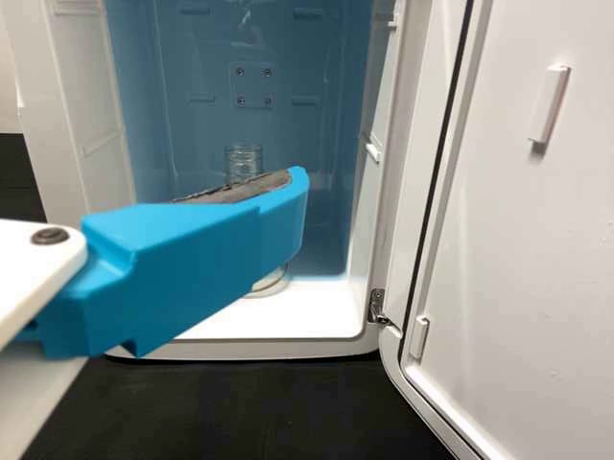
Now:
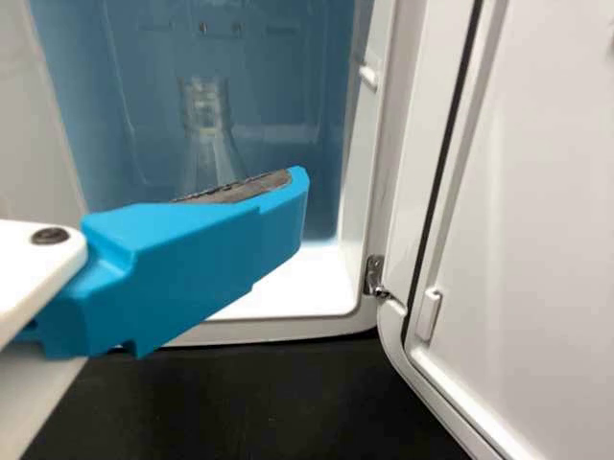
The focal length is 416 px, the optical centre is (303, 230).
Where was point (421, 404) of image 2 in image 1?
[414, 415]
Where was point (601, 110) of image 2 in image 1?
[527, 191]
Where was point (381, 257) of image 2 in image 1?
[382, 290]
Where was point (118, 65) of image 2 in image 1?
[170, 128]
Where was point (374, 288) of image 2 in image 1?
[376, 316]
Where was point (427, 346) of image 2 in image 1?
[418, 363]
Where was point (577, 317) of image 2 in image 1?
[521, 335]
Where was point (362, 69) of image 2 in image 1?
[368, 145]
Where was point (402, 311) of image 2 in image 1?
[398, 335]
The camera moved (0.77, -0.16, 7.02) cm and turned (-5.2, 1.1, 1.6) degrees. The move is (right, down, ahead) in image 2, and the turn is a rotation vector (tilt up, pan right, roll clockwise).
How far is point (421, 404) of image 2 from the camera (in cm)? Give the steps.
Same point in image 1: (414, 415)
Lens distortion: small
Without the rotation = (414, 415) rotated by (5.2, -1.1, -1.6) degrees = (406, 368)
Shift in y = 368 - 404 = -36 px
Pixels from centre = 368 - 230 = 138 px
Depth = (focal length * move down - pixels from centre * move ahead) / shift = (416 * (-0.16) - 138 * 7.02) / (-36) = (-66.56 - 968.76) / (-36) = -1035.32 / (-36) = 28.8 cm
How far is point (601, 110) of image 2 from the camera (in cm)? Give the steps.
Same point in image 1: (527, 191)
Lens distortion: small
Without the rotation = (527, 191) rotated by (5.2, -1.1, -1.6) degrees = (518, 147)
Shift in x = 518 - 601 = -83 px
Pixels from centre = 518 - 303 = 215 px
Depth = (focal length * move right - pixels from centre * move ahead) / shift = (416 * 0.77 - 215 * 7.02) / (-83) = (320.32 - 1509.3) / (-83) = -1188.98 / (-83) = 14.3 cm
